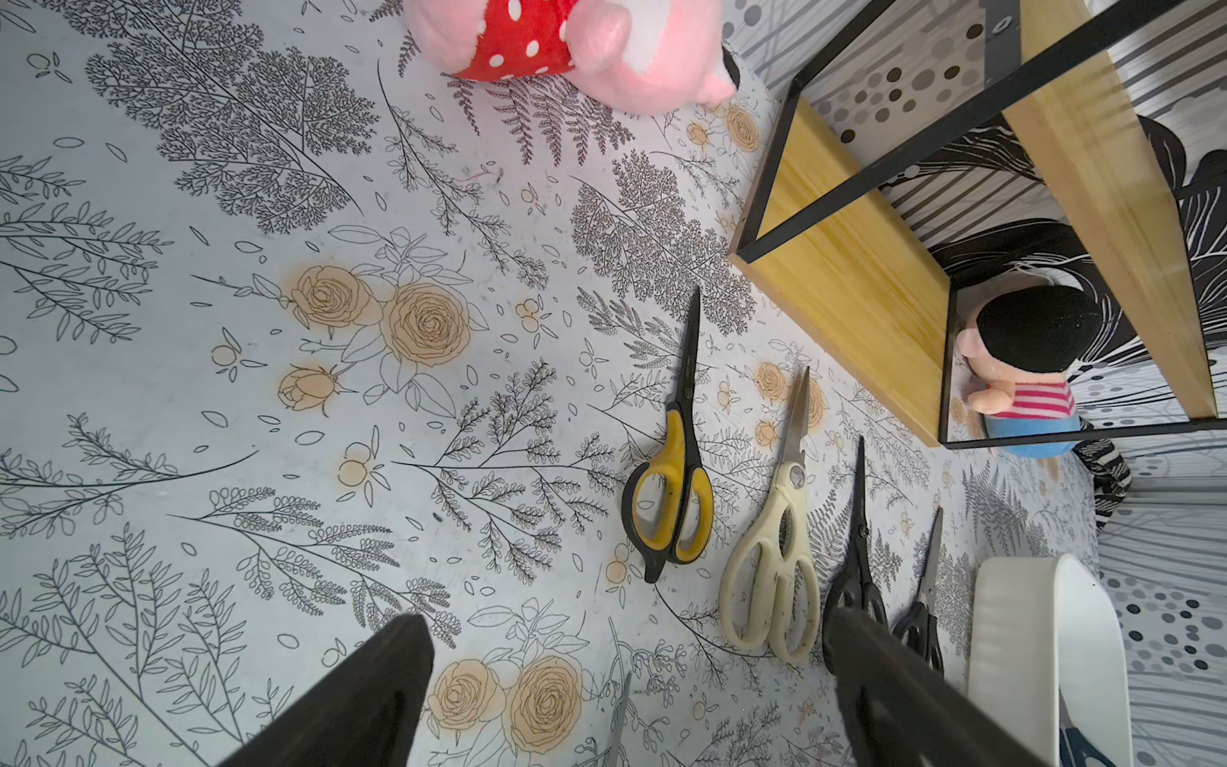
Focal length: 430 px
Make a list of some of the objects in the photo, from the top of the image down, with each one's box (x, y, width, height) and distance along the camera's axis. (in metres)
- pink plush toy: [404, 0, 335, 114]; 0.222 m
- wooden shelf: [730, 101, 220, 346]; 0.391 m
- plush toy with black hat: [956, 285, 146, 173]; 0.447 m
- yellow and black scissors: [622, 288, 92, 295]; 0.253 m
- cream-handled scissors: [719, 368, 101, 297]; 0.304 m
- black scissors: [822, 437, 66, 236]; 0.322 m
- black scissors: [893, 507, 51, 169]; 0.356 m
- white plastic container: [968, 554, 165, 213]; 0.368 m

